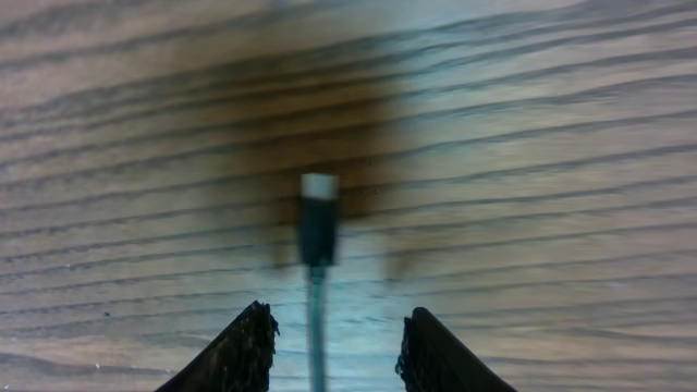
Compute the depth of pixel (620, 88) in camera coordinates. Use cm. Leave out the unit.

9.6

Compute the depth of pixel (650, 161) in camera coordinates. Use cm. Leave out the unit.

10.2

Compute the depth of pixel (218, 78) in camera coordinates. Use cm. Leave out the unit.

9.6

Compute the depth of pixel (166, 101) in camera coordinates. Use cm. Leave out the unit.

9.7

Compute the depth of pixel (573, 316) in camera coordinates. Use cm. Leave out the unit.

11.6

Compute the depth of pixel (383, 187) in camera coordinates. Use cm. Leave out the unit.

10.4

